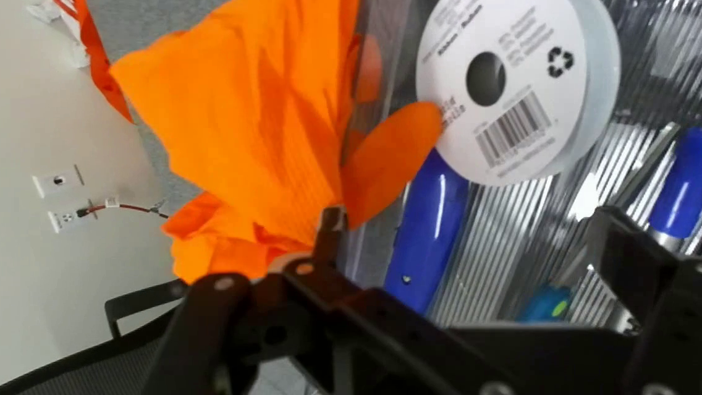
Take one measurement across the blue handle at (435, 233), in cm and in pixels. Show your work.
Real span ≈ 2.8 cm
Edges: (400, 224), (456, 239)
Apparent span = √((456 − 400)² + (239 − 224)²) = 58 px
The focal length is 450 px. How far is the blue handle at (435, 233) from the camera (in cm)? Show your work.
Depth = focal length × real span / apparent span = 450 × 2.8 / 58 = 21.7 cm
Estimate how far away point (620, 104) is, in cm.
20.8
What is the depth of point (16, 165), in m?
1.263
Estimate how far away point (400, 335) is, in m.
0.084
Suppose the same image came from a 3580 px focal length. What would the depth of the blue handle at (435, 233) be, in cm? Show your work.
Depth = focal length × real span / apparent span = 3580 × 2.8 / 58 = 172.8 cm
